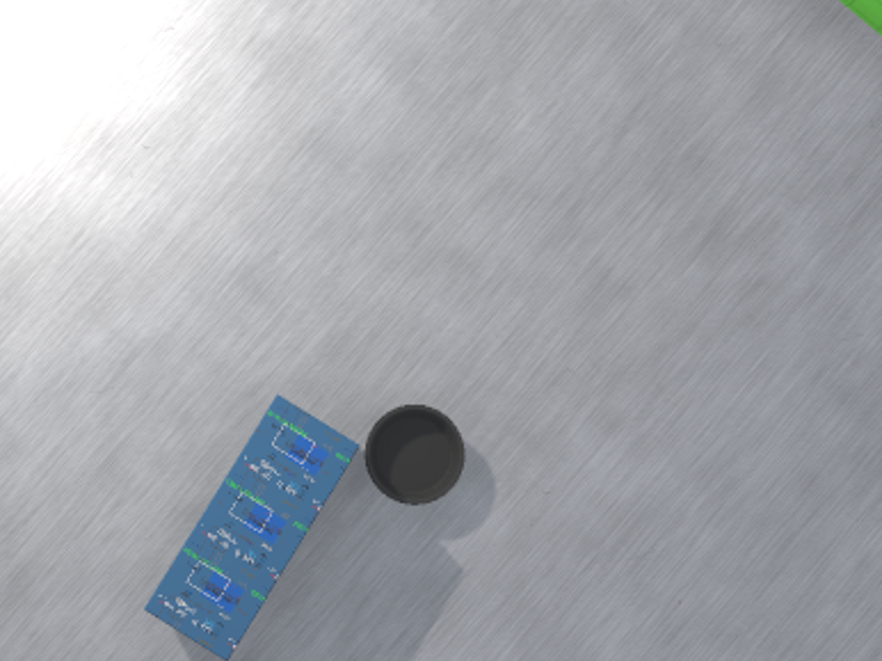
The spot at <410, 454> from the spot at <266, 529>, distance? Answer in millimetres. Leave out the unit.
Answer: 123
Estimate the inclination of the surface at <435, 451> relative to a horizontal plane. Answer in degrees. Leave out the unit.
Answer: 1
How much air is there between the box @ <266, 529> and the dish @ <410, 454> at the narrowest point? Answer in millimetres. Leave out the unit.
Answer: 5
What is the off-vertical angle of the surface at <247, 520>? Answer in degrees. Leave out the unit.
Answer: 90
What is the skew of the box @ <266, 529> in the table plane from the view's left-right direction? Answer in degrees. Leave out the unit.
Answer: 59
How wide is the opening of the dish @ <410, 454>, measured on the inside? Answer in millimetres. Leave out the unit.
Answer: 63
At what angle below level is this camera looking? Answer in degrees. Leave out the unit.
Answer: 83
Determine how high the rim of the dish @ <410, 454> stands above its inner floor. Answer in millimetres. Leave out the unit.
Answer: 15
